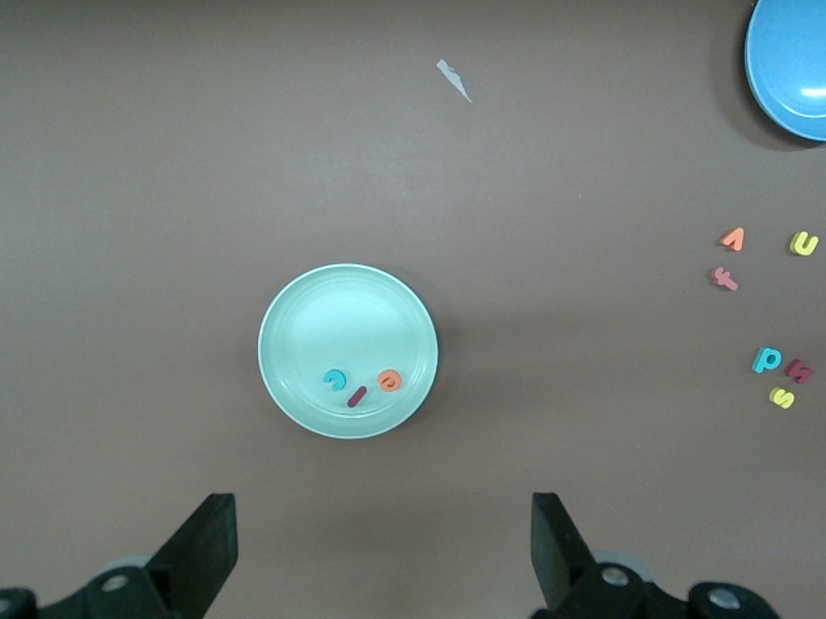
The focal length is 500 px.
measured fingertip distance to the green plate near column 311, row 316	16 inches
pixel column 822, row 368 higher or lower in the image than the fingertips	higher
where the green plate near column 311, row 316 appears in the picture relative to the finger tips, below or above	above
